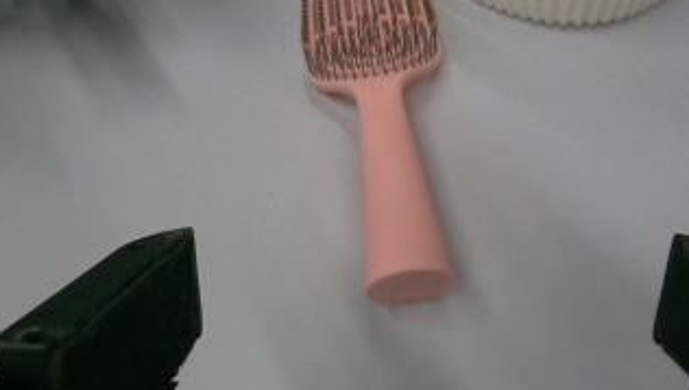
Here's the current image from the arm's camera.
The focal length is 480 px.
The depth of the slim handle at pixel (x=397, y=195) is 170 mm.
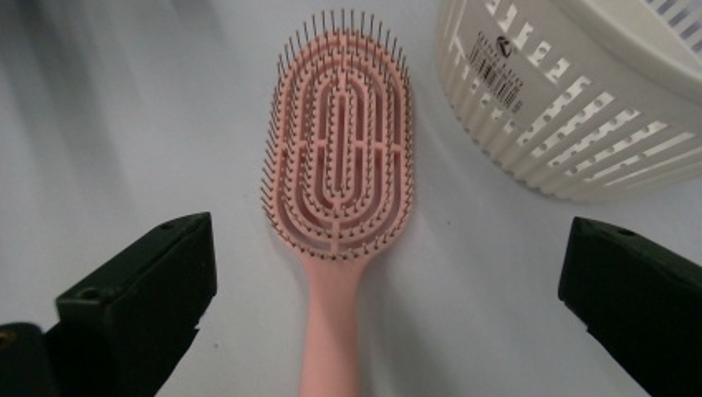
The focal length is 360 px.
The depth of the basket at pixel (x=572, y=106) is 117 mm.
